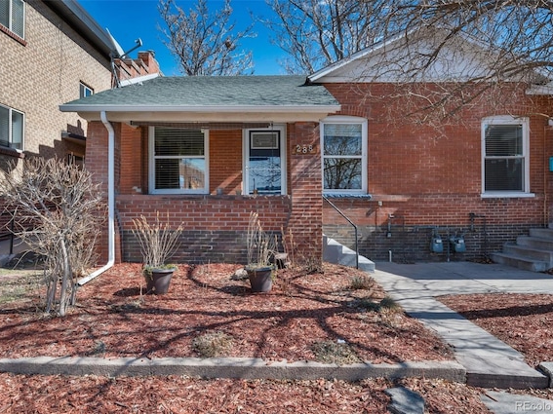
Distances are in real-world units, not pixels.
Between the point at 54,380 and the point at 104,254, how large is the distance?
4136mm

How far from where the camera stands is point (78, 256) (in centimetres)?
492

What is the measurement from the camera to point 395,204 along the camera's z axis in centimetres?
888

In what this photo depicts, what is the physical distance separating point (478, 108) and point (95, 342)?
30.0ft

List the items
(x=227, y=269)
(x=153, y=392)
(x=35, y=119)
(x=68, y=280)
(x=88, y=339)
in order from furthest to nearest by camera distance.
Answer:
1. (x=35, y=119)
2. (x=227, y=269)
3. (x=68, y=280)
4. (x=88, y=339)
5. (x=153, y=392)

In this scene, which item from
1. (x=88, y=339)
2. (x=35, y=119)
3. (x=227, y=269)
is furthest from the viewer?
(x=35, y=119)

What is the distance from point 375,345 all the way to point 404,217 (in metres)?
5.82

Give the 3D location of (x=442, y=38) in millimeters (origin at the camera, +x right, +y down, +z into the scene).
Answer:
(2716, -2769, 6184)

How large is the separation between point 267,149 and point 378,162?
2.66 meters

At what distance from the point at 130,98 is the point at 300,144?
133 inches

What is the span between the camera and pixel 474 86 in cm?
591

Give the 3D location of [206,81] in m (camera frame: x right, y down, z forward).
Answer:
(-1.80, -3.22, 9.48)

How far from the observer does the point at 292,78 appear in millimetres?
9953

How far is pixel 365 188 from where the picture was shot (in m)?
8.95

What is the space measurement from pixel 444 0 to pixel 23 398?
650 cm

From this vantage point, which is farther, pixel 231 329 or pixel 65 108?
pixel 65 108

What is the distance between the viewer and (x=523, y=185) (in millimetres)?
9163

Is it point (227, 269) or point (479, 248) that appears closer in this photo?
point (227, 269)

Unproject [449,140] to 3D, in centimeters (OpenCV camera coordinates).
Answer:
(408, -157, 892)

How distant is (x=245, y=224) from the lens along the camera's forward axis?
276 inches

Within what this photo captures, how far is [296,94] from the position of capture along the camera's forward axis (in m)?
7.75

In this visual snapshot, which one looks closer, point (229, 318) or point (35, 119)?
point (229, 318)

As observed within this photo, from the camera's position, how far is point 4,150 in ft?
30.5
